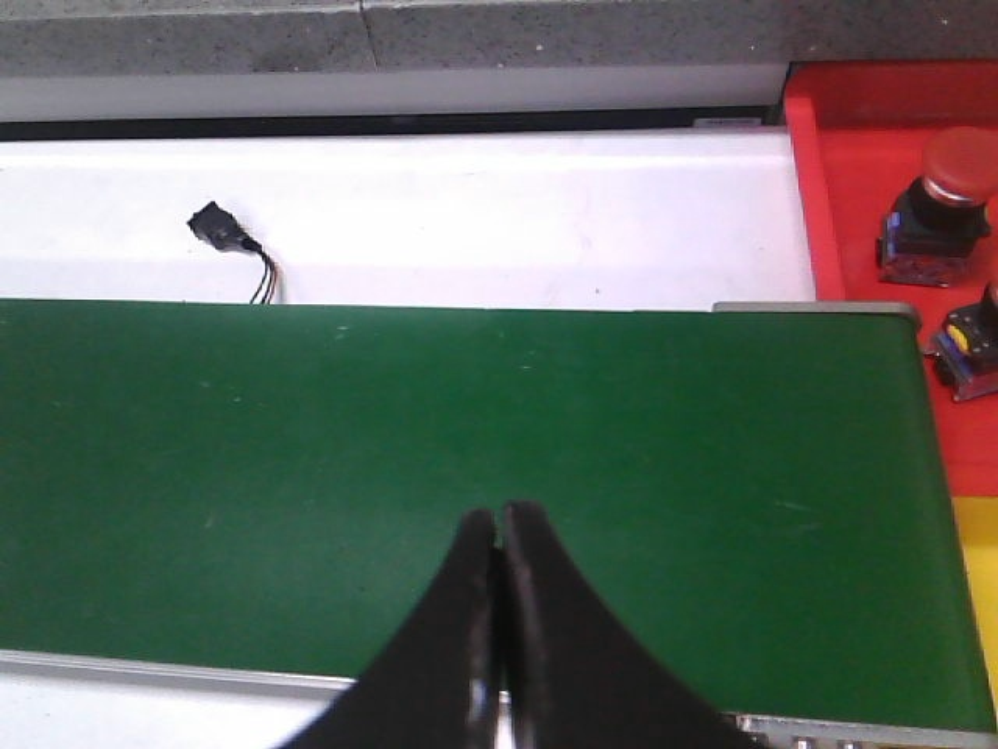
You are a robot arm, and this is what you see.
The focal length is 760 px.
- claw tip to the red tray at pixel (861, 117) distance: 40 centimeters
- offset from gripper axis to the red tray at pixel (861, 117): 20 centimeters to the right / 5 centimeters up
